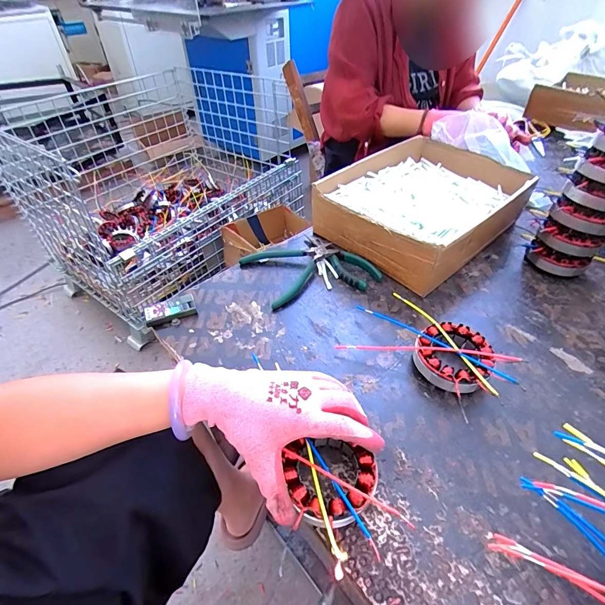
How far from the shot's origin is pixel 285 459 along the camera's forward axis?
1.075 ft

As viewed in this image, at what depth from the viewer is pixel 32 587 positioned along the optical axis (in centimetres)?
27.9

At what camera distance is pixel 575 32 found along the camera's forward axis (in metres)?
1.140

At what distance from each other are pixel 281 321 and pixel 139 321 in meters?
0.767

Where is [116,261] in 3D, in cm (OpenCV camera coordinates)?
(-48.4, -10.6, 93.1)

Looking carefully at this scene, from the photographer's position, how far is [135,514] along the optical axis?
0.329m

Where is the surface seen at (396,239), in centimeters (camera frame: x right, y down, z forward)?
(13.0, -8.7, 49.3)

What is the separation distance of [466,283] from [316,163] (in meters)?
0.741

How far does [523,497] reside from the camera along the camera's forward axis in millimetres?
328

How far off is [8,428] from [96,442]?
0.064 meters

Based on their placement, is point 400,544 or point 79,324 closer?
point 400,544

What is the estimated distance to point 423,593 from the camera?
0.915 feet

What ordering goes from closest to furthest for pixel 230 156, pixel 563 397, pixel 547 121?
pixel 563 397, pixel 547 121, pixel 230 156

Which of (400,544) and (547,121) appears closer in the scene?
(400,544)

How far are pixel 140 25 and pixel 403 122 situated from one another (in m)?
1.406

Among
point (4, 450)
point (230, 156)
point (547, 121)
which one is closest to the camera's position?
point (4, 450)

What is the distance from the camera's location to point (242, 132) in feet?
4.549

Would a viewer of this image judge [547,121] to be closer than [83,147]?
Yes

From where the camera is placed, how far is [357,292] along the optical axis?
522 mm

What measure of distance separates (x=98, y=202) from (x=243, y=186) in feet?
2.154

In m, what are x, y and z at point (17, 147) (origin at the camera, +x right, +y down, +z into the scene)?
(-0.811, -0.440, 1.017)

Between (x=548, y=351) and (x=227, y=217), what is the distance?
3.356 ft

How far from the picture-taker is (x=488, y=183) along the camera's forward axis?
66.5 cm
